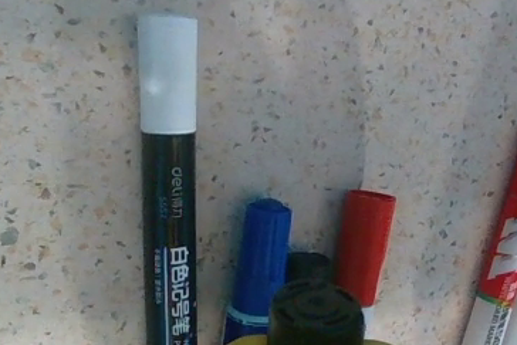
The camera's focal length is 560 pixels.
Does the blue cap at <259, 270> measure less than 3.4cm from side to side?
Yes
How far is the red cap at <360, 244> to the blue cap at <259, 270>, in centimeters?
Approx. 3.9cm
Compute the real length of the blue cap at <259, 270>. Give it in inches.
Approx. 1.4in
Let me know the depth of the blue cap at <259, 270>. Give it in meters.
Approx. 0.167m
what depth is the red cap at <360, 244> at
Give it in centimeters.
Approx. 18.8cm
